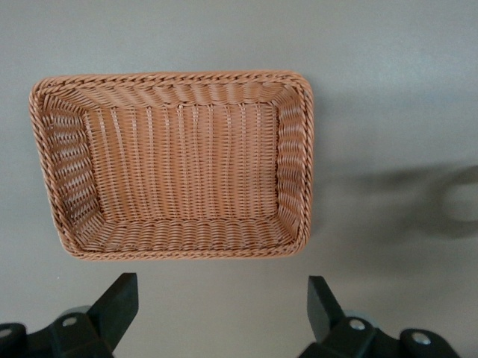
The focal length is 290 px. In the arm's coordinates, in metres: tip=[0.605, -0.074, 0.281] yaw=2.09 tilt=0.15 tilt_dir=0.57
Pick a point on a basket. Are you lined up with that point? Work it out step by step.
Basket: at (298, 165)
Spot straight below the gripper: (232, 180)
Error right in the image ≈ 0.088 m
Error up in the image ≈ 0.029 m
Image right, in the arm's axes = (cos(yaw), sin(yaw)) = (cos(2.09), sin(2.09)) = (-0.496, 0.868)
Image up, in the arm's axes = (-sin(yaw), cos(yaw)) = (-0.868, -0.496)
Move = error right · image right + error up · image up = 0.088 · (-0.496, 0.868) + 0.029 · (-0.868, -0.496) = (-0.069, 0.062) m
Goal = tip + move = (0.605, -0.074) + (-0.069, 0.062) = (0.536, -0.012) m
Length of the move = √((-0.069)² + 0.062²) = 0.093 m
Lined up (within 0.02 m)? 0.093 ≥ 0.02, so no
